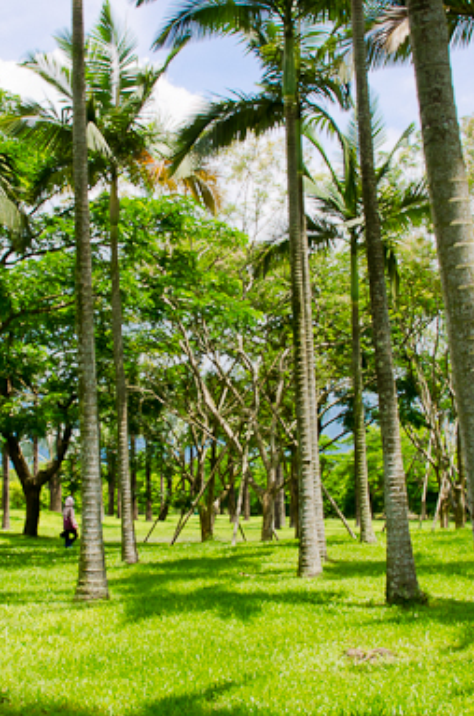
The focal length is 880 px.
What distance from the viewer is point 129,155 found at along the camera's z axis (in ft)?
63.1

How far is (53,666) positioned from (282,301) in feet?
63.3

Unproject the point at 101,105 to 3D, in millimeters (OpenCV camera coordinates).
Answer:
(-2885, -5389, 18672)

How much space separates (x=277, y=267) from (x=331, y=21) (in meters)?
11.0

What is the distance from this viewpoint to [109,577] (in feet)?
53.1

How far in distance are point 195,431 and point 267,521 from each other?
3.57m

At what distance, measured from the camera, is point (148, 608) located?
1179 cm

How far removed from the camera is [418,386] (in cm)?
2939

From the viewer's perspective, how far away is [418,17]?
5.39 meters

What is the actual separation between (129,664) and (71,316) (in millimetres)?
15773

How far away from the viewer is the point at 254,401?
25.5 meters

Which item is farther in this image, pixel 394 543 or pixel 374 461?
pixel 374 461

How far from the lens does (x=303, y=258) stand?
49.7ft

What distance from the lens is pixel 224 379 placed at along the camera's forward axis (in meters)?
25.0

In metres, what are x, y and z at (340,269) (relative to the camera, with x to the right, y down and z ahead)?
(3.31, -2.84, 28.15)

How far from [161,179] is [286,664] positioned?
41.4ft

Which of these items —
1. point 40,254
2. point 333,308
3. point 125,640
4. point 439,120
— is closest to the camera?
point 439,120

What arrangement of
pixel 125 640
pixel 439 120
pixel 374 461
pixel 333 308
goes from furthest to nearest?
pixel 374 461 > pixel 333 308 > pixel 125 640 > pixel 439 120

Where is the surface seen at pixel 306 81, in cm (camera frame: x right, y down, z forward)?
(131, -520, 1650)

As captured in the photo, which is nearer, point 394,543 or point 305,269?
point 394,543

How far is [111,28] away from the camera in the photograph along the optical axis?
725 inches

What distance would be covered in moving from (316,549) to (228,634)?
16.4ft
